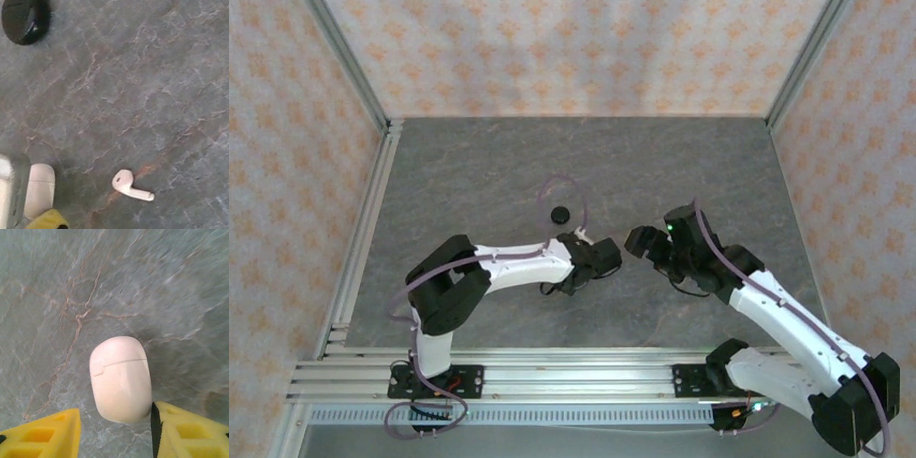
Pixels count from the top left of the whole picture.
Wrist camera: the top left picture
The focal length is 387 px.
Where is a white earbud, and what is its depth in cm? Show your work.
Position in the image: (123, 183)
Edges: (116, 174), (141, 199)
Size in the image = √((141 - 116)² + (199 - 174)²) = 35 px
Actual size ≈ 2.6 cm
Depth = focal length · actual size / size in the image = 387 · 2.6 / 35 = 28.7 cm
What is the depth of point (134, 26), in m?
0.275
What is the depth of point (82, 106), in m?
0.308
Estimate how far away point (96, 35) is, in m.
0.296
